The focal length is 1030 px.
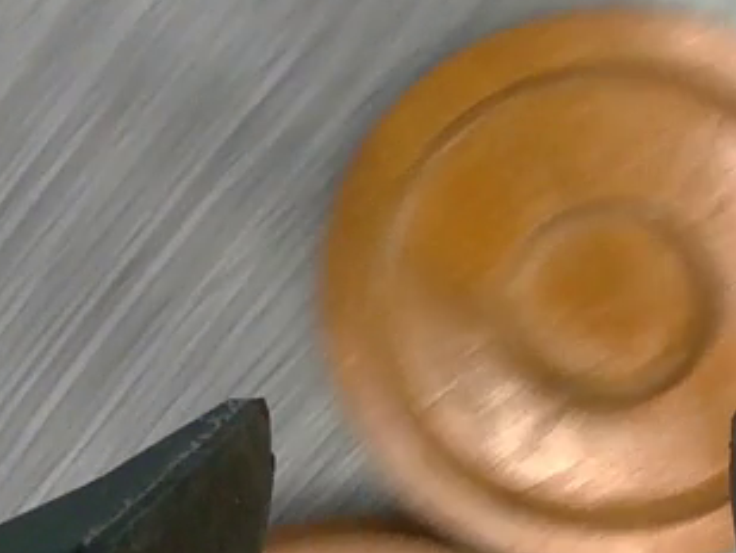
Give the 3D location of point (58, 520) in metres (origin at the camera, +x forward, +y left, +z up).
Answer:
(0.102, 0.029, -0.023)

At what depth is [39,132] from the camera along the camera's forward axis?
0.210 metres

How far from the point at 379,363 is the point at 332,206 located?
0.032 meters

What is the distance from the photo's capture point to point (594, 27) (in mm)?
177

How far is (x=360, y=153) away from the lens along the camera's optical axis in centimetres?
19.0

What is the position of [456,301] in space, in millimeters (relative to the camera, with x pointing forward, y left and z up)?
(196, -17, -5)

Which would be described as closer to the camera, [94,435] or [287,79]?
[287,79]

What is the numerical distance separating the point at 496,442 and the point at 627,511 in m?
0.030

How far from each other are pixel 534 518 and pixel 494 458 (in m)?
0.015

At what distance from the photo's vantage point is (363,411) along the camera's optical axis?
0.669ft

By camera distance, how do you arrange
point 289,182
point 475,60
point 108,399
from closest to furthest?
1. point 475,60
2. point 289,182
3. point 108,399

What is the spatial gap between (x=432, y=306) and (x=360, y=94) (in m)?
0.042

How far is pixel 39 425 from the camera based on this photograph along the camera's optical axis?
22.8 centimetres

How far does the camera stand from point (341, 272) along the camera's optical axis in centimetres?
19.8

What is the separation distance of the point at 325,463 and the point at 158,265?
0.053 meters

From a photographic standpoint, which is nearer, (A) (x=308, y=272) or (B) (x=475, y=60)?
(B) (x=475, y=60)

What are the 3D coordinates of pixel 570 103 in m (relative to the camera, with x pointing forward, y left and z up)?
(0.181, -0.036, 0.031)

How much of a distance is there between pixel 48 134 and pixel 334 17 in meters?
0.061

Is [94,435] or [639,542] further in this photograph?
[94,435]

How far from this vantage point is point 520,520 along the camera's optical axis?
0.667 feet

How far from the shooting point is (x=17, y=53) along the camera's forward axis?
0.207 meters

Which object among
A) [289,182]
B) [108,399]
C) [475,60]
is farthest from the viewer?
[108,399]

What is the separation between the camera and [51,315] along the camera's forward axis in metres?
0.221
